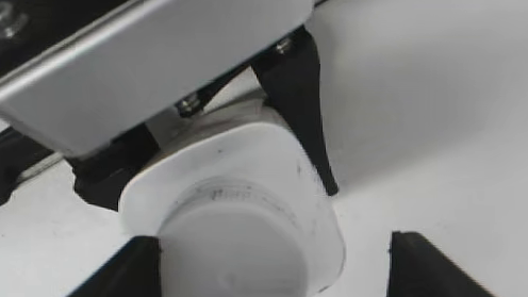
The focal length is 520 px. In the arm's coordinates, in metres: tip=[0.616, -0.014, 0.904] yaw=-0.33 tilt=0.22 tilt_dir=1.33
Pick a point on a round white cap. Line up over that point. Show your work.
Round white cap: pixel (232, 274)
Where the gripper would land: (277, 271)
Error right in the picture: about -0.011 m
Error up in the picture: about 0.001 m
Picture right, in the arm's axes = (cos(yaw), sin(yaw)) = (cos(-0.33), sin(-0.33)) = (0.946, -0.324)
Picture up, in the arm's axes = (-sin(yaw), cos(yaw)) = (0.324, 0.946)
Move = error right * picture right + error up * picture up = -0.011 * (0.946, -0.324) + 0.001 * (0.324, 0.946) = (-0.010, 0.005) m
Target = tip + move = (0.616, -0.014) + (-0.010, 0.005) = (0.606, -0.009) m
Length of the move = sqrt((-0.010)^2 + 0.005^2) = 0.011 m
Lined up already (within 0.02 m)? 0.011 < 0.02, so yes
